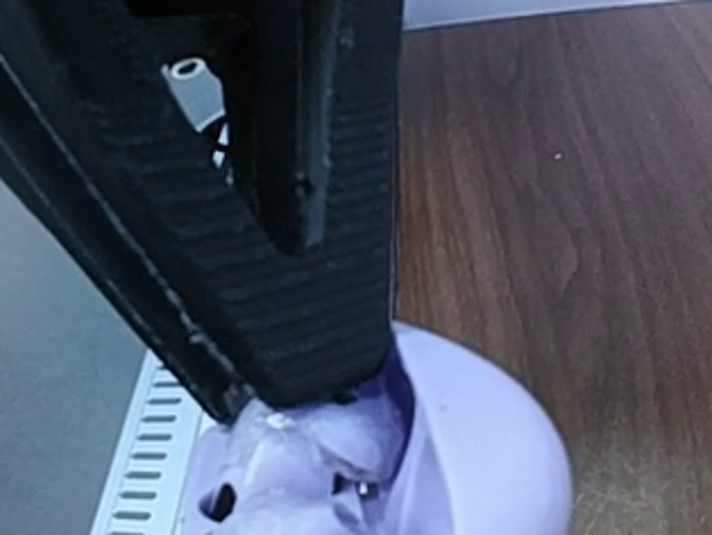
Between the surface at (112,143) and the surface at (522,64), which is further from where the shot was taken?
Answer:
surface at (522,64)
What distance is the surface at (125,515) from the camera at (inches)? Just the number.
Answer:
12.8
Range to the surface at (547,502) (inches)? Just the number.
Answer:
2.9
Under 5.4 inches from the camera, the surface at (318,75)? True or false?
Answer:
True.
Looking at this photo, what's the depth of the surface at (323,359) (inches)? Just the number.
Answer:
3.1
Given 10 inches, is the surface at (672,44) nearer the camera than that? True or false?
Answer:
False.
